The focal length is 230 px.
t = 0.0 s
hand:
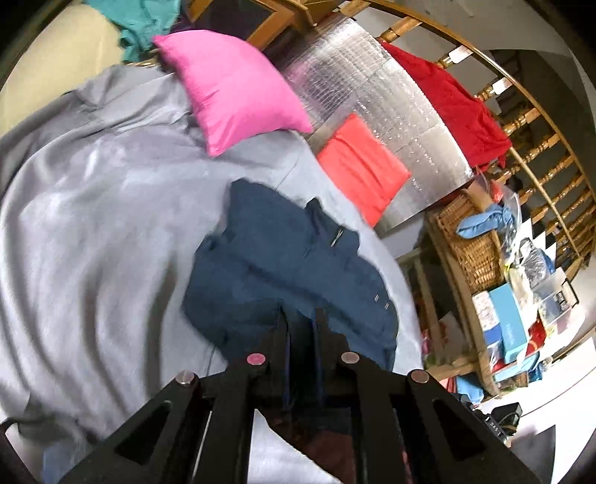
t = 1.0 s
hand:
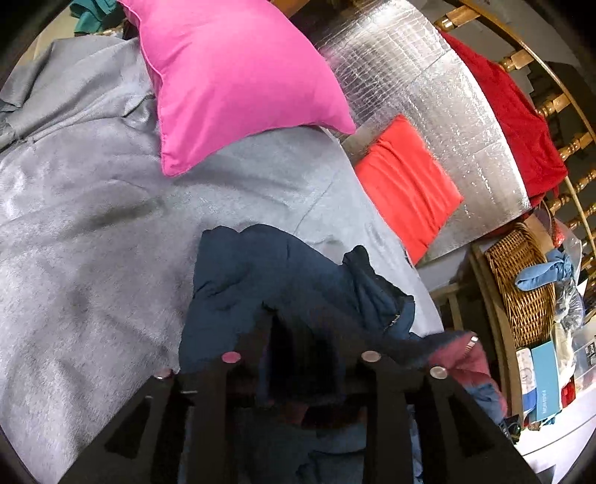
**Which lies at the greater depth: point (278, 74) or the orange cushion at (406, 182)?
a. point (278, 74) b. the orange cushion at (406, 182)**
b

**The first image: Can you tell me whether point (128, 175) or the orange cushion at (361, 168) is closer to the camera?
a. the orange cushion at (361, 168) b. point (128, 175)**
b

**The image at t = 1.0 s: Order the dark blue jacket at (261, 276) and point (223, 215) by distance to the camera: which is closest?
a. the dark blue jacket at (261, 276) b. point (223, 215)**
a

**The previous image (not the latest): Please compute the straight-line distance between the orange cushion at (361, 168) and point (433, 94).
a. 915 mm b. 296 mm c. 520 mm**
c

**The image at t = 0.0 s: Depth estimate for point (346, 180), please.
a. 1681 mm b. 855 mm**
b

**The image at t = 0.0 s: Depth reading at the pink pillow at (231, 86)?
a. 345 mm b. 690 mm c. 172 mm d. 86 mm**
a

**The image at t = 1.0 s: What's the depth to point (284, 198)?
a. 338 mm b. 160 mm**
a

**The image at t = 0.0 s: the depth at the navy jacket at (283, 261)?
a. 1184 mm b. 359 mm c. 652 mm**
b

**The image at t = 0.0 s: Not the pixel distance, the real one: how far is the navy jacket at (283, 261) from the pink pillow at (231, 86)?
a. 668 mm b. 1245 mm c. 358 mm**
c

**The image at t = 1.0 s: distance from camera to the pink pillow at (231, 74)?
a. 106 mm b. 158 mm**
b

